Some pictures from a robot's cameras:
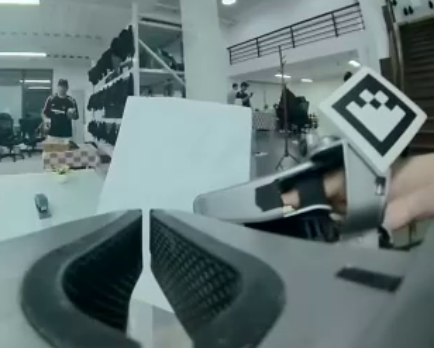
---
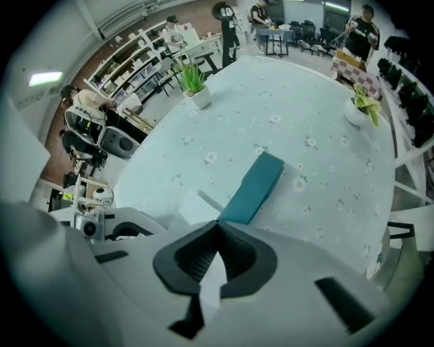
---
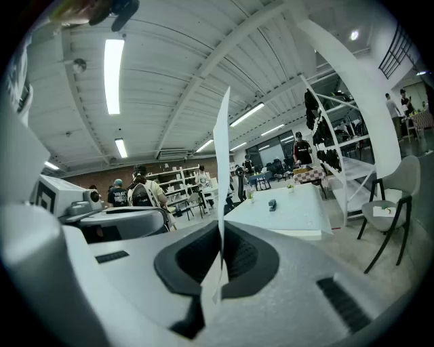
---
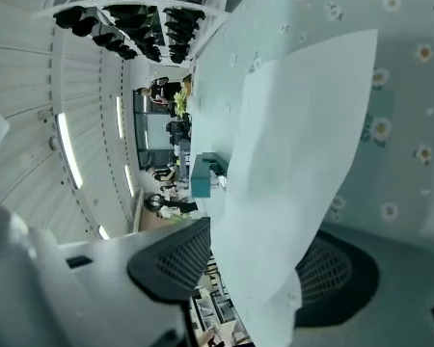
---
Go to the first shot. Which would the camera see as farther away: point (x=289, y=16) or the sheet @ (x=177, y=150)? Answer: point (x=289, y=16)
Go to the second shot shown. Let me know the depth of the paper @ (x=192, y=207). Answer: 0.5 ft
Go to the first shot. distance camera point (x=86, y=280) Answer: 0.2 ft
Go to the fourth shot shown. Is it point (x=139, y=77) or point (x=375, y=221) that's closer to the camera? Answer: point (x=375, y=221)
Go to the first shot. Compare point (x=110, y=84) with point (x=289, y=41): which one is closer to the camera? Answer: point (x=110, y=84)
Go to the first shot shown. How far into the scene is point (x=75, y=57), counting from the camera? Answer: 13.6 ft
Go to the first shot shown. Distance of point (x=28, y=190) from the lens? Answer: 2.2 ft
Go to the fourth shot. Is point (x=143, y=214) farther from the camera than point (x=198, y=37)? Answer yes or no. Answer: yes
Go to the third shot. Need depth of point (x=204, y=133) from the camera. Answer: 13.4 ft
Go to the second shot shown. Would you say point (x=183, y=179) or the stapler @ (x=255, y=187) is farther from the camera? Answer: point (x=183, y=179)
